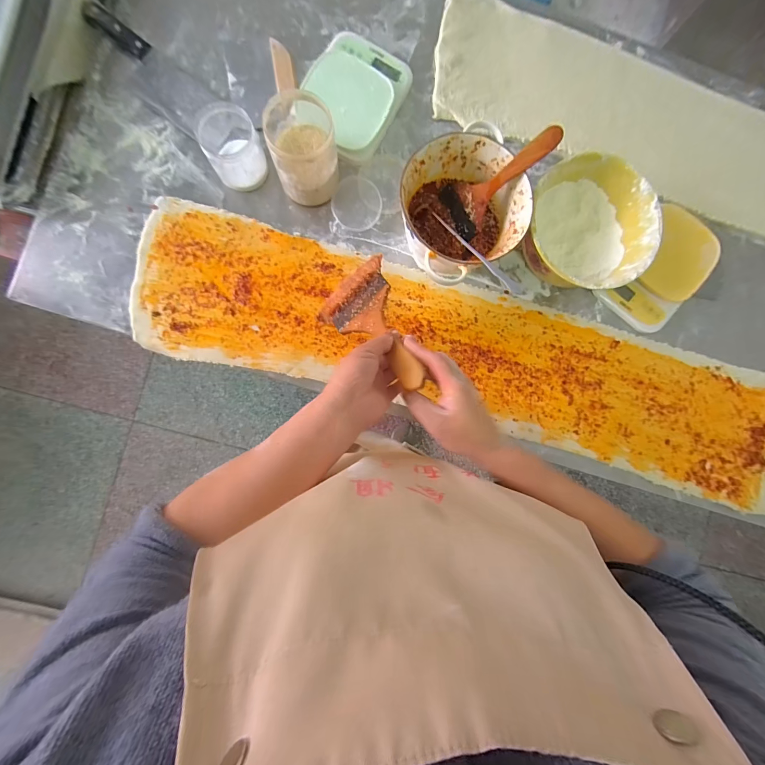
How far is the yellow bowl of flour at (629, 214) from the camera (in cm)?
54.6
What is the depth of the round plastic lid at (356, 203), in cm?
56.4
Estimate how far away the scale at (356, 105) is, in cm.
54.8
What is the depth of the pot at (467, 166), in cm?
53.4
